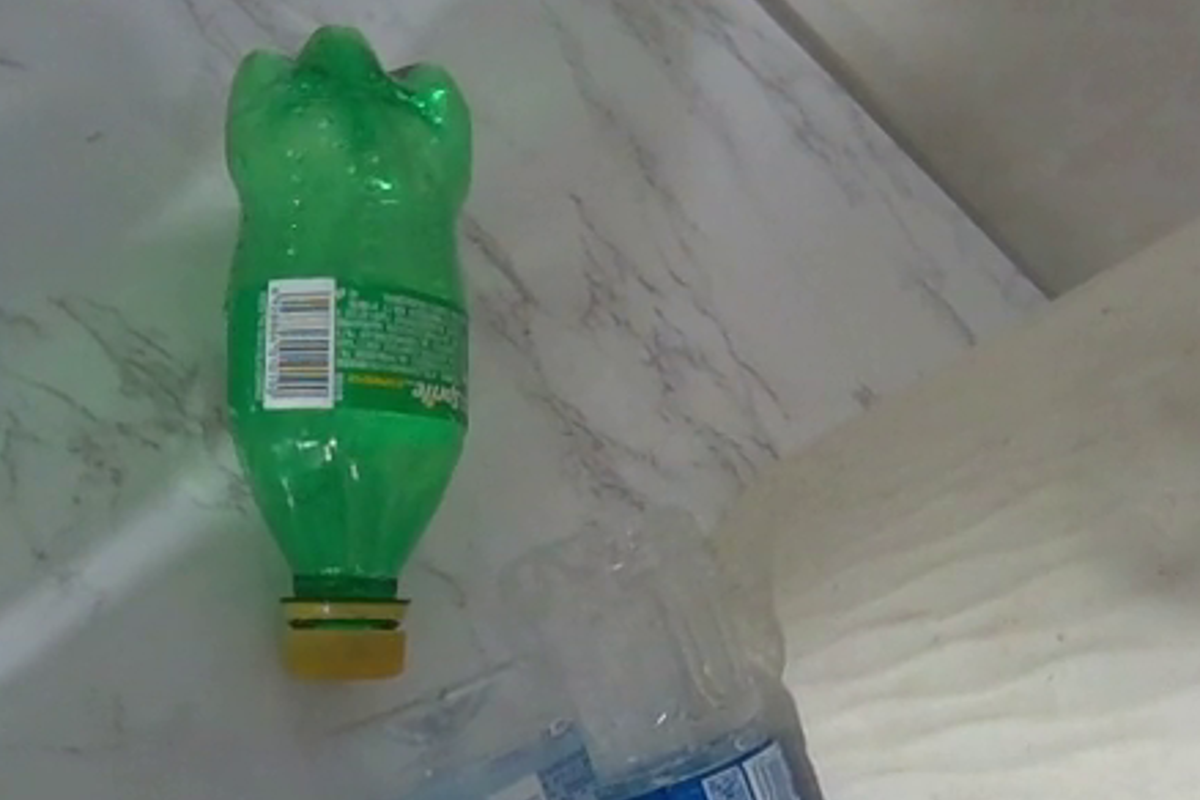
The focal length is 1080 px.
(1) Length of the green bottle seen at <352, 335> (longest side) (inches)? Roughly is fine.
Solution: 6 in
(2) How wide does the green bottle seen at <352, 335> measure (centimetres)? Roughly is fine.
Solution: 6 cm
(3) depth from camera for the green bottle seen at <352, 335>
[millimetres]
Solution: 253 mm
